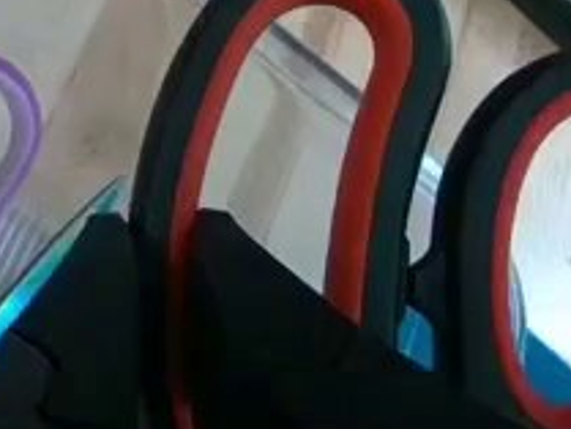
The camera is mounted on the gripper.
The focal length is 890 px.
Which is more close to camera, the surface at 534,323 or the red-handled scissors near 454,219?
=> The nearer one is the red-handled scissors near 454,219.
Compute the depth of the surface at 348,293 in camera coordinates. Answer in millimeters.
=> 113 mm or so.
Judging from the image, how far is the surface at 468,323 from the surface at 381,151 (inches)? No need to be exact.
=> Around 1 in, point to point.
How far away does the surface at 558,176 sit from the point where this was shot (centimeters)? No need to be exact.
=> The depth is 41 cm.
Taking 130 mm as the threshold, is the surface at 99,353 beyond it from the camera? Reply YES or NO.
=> NO
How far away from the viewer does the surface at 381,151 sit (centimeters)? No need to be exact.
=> Approximately 12 cm.
